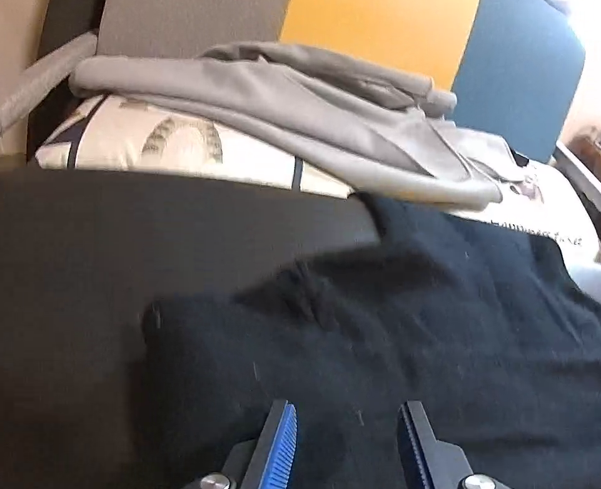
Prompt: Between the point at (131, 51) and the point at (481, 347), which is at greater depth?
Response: point at (131, 51)

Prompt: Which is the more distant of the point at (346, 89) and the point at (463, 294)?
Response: point at (346, 89)

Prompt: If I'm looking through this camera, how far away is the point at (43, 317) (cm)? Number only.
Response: 18.0

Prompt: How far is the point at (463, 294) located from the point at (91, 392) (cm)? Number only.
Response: 23.3

